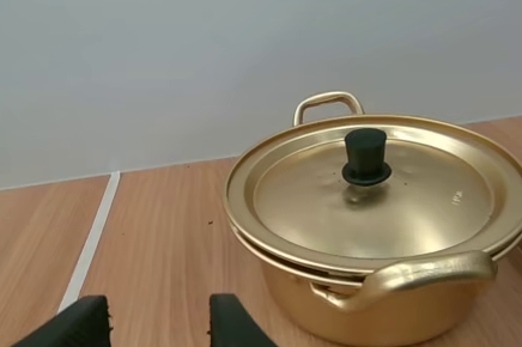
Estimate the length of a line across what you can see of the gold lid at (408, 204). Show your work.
Real size: about 16.9 cm
Edges: (243, 156), (517, 236)
Size in pixels = sqrt((517 - 243)^2 + (236 - 156)^2) = 285 px
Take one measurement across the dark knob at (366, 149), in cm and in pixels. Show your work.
Real size: about 3.3 cm
Edges: (366, 128), (366, 186)
Size in pixels = 186 - 128 = 58 px
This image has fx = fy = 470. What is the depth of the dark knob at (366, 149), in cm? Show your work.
Distance = focal length * real size / size in pixels = 470 * 3.3 / 58 = 26.7 cm
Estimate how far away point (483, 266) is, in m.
0.181
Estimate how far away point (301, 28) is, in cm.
42.3
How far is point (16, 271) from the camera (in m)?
0.386
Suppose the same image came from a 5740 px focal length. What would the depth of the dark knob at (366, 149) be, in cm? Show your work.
Distance = focal length * real size / size in pixels = 5740 * 3.3 / 58 = 326.6 cm
